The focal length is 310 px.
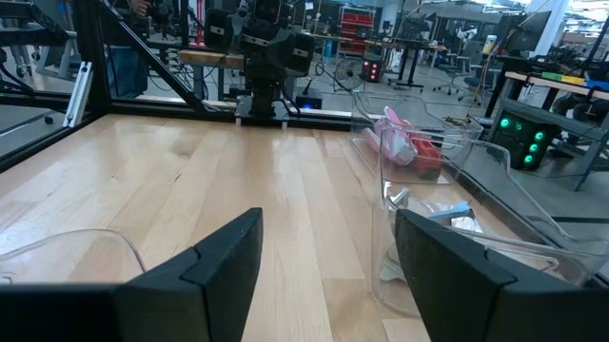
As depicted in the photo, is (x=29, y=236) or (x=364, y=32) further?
(x=364, y=32)

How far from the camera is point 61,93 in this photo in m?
0.703

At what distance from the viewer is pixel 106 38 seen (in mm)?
631

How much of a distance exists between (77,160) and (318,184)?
14.84 inches

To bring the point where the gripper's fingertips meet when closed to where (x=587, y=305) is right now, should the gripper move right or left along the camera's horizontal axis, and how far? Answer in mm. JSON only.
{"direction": "right", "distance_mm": 29}

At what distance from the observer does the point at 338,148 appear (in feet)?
2.127

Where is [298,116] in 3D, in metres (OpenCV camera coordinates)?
(-0.012, -0.130, 0.752)

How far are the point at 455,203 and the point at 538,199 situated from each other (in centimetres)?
253.6

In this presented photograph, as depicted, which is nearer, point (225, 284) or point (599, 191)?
point (225, 284)

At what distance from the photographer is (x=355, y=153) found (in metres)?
0.631

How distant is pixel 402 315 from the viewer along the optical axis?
0.912ft

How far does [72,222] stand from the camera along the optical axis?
1.127ft

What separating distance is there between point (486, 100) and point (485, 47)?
684 mm

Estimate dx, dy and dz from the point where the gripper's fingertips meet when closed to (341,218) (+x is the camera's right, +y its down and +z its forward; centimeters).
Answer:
(4.0, 4.7, 30.2)

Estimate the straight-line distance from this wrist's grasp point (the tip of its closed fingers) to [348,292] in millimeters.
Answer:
216

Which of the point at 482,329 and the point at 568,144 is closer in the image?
the point at 482,329

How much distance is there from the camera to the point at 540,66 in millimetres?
3267

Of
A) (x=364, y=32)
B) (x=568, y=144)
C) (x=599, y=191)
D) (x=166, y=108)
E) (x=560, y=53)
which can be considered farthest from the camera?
(x=364, y=32)

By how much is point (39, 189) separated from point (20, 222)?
0.243 ft

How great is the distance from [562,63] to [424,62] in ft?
5.414

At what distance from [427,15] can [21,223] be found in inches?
188.19

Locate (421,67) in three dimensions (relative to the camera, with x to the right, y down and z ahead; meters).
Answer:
(1.693, -1.464, 4.406)

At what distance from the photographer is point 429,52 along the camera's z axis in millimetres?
4318

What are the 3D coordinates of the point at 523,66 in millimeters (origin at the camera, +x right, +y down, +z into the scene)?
(2454, -1155, 3393)

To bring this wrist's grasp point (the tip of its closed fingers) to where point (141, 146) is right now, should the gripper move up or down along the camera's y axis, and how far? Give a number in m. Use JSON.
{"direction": "up", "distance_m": 0.060}

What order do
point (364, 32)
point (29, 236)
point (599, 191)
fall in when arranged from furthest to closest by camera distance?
point (364, 32)
point (599, 191)
point (29, 236)

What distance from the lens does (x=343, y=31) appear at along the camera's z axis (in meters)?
4.195
